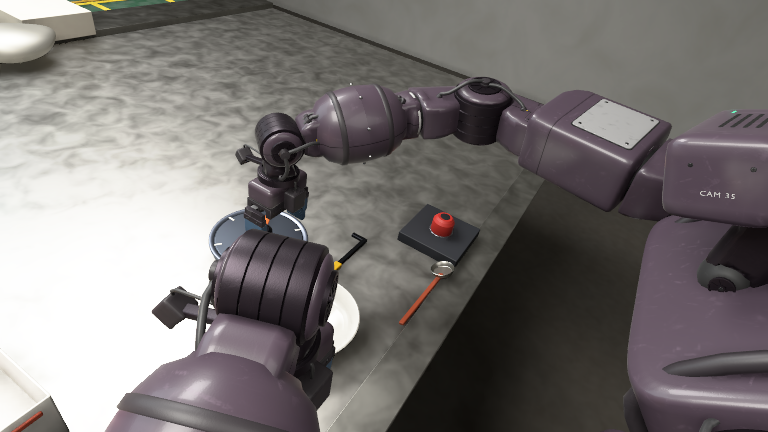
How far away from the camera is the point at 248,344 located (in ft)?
0.866

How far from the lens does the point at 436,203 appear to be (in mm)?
1113

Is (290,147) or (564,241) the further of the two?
(564,241)

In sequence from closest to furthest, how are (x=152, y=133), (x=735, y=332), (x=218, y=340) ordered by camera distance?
(x=218, y=340) < (x=735, y=332) < (x=152, y=133)

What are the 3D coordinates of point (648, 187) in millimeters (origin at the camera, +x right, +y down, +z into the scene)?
(360, -39, 605)

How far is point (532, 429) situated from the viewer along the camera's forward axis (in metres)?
1.439

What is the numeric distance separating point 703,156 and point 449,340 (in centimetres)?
141.7

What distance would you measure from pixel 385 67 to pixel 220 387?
5.681ft

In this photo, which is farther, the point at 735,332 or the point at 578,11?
the point at 578,11

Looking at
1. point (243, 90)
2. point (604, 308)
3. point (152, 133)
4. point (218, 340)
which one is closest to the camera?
point (218, 340)

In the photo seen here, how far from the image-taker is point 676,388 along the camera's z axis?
33.3cm

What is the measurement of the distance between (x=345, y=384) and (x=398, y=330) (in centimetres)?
14.2

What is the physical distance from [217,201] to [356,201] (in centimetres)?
31.2

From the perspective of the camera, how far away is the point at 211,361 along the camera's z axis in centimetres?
25.0

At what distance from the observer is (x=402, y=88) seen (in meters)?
1.669

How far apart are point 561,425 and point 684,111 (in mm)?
2859

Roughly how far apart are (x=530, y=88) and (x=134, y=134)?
3377 millimetres

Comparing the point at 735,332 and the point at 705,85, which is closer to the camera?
the point at 735,332

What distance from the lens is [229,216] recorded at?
90.3 centimetres

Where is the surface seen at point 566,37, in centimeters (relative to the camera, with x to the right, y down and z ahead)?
(142.5, -139.4, 347.0)

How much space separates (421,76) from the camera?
1.804 metres

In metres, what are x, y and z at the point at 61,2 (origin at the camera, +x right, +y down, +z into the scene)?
(-1.077, -0.713, 1.485)

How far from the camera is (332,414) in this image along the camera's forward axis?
2.119 ft
